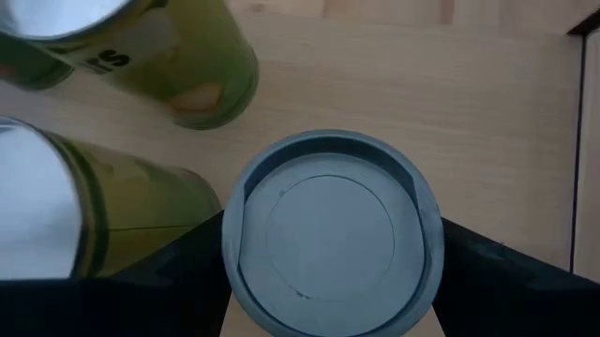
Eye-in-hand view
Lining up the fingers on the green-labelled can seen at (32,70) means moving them 17.5 centimetres to the left and 5.0 centimetres up.
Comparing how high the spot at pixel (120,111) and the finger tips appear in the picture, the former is higher.
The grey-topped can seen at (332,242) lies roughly 2.7 centimetres from the fingertips.
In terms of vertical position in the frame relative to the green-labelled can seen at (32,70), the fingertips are further down.
